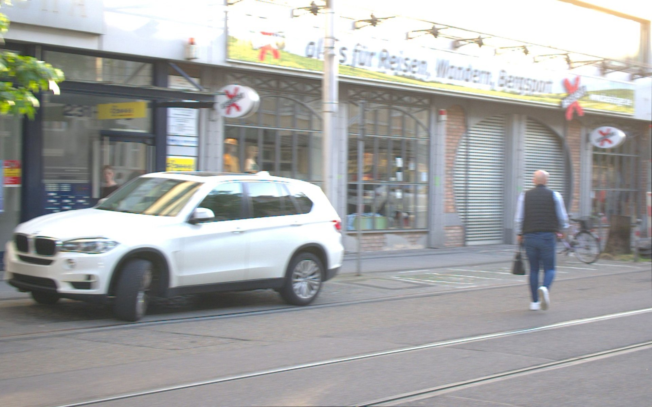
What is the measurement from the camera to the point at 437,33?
27566 millimetres

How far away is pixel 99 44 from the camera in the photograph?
18977mm

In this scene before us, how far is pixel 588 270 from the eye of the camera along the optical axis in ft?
79.1

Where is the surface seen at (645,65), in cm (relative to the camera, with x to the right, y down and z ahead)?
(881, -366, 3189)

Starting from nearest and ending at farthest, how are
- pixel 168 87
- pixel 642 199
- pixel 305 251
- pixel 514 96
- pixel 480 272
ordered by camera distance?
pixel 305 251 → pixel 168 87 → pixel 480 272 → pixel 514 96 → pixel 642 199

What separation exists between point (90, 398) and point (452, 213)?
19.7 meters

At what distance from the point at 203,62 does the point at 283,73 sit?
7.19 ft

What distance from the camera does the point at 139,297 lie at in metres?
13.2

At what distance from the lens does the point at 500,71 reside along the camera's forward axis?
92.5 feet

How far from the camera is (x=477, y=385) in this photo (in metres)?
9.61

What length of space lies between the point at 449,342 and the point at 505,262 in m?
13.6

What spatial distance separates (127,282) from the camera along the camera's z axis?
45.0 ft

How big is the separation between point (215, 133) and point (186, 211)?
297 inches

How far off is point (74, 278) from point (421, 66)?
14.0 metres

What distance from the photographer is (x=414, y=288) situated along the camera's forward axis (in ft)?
64.1

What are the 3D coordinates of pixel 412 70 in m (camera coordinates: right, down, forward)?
(1.94, -2.82, 25.51)

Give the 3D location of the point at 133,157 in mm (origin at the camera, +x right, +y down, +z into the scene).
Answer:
(-3480, -762, 21237)

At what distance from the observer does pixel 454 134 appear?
2781cm

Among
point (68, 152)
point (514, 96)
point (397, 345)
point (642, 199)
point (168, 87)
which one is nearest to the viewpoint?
point (397, 345)

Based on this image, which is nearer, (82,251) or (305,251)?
(82,251)

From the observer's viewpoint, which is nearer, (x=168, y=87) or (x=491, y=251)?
(x=168, y=87)

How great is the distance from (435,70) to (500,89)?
279 centimetres

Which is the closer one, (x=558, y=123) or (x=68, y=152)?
(x=68, y=152)
